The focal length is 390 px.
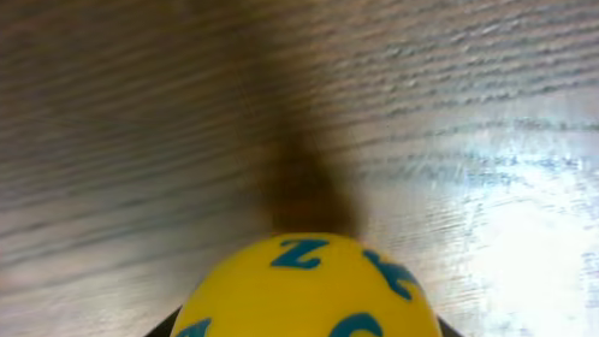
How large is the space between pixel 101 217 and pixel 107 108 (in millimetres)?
33

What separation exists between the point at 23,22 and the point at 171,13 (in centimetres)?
3.3

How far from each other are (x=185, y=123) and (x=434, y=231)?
7.2cm

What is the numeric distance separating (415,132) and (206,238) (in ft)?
0.21

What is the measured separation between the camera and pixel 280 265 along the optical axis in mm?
67

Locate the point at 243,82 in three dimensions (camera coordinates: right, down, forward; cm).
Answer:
(-1.3, -2.0, 9.0)

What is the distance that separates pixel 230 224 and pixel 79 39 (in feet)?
0.19

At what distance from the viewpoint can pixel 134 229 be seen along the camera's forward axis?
0.361 feet

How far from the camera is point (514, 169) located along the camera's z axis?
9.7 cm

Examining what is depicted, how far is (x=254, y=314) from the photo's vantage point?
0.06m

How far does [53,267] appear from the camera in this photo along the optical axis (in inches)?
4.64

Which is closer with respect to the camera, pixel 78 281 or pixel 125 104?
pixel 125 104

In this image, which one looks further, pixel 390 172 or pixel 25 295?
pixel 25 295

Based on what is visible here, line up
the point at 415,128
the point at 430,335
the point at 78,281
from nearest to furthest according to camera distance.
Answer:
1. the point at 430,335
2. the point at 415,128
3. the point at 78,281

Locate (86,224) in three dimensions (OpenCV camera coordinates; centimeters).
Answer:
(-6.0, 1.6, 11.0)

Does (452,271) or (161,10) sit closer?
(161,10)

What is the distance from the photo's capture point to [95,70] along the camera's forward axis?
0.09 meters

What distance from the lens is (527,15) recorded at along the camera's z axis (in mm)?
81

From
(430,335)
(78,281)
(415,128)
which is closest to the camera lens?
(430,335)

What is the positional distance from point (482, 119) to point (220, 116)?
62 millimetres

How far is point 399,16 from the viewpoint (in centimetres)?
8.3

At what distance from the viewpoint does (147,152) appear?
0.10m

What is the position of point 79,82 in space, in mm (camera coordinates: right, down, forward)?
(-51, -20, 92)
